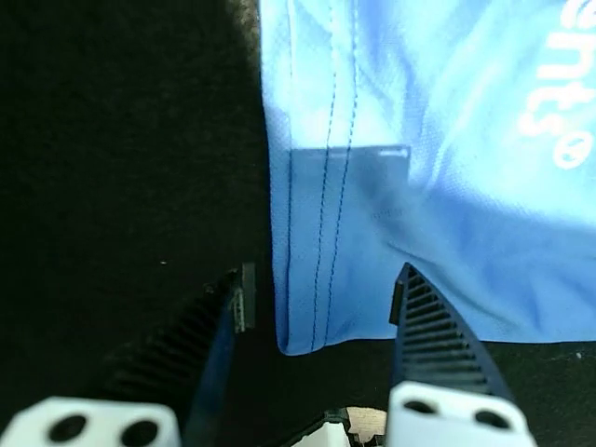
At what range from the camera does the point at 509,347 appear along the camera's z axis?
208 millimetres

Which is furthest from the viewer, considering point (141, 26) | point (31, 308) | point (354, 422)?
point (354, 422)

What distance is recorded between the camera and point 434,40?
0.379ft

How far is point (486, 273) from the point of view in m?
0.159

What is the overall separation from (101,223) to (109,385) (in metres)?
0.075

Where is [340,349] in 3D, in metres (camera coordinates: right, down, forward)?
(0.025, 0.062, 0.198)

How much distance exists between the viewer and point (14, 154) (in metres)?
0.130

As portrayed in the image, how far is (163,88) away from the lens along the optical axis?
0.400 feet

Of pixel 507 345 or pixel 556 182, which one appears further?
pixel 507 345

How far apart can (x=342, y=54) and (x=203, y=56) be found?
0.126 ft

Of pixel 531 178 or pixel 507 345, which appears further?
pixel 507 345

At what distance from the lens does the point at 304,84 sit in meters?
0.121

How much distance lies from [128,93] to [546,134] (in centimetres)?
12.8

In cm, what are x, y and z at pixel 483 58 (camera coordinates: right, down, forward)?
(5.6, -4.5, 12.0)

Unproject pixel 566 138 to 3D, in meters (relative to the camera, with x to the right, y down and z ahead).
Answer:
(0.088, -0.025, 0.134)

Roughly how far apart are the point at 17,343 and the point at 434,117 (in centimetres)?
17.9

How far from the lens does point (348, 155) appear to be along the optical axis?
134mm

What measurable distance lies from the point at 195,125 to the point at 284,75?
0.031 m

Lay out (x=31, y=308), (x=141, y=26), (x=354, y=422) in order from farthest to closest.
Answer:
1. (x=354, y=422)
2. (x=31, y=308)
3. (x=141, y=26)

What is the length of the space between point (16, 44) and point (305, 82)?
7.9 centimetres

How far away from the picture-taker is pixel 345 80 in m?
0.121

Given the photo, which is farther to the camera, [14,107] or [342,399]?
[342,399]

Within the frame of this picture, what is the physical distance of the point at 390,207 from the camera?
0.145m
